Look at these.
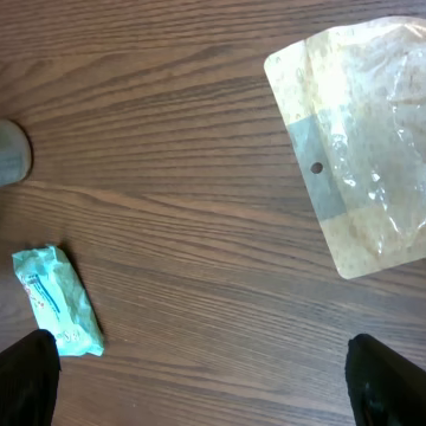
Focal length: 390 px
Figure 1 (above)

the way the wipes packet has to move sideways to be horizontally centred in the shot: right.
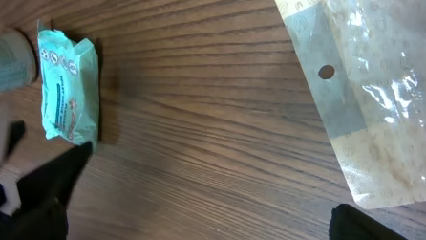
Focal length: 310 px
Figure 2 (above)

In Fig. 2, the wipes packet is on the left.
